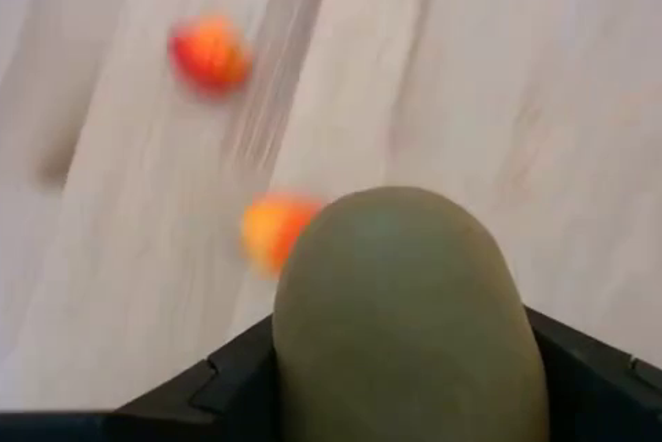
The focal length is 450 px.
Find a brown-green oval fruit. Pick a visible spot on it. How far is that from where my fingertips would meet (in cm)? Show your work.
Where the fingertips would meet: pixel (399, 321), depth ≈ 10.9 cm
Brown-green oval fruit: pixel (414, 394), depth ≈ 7.1 cm
Ahead = object depth - fingertip depth = 7.1 - 10.9 = -3.8 cm
Right of the fingertips ≈ -0.1 cm
Down from the fingertips ≈ 0.5 cm
Distance = √(ahead² + right² + down²) = √((-3.8)² + (-0.1)² + 0.5²) = 3.8 cm
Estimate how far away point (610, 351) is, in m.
0.077
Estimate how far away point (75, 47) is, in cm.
21.7
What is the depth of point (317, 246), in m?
0.082
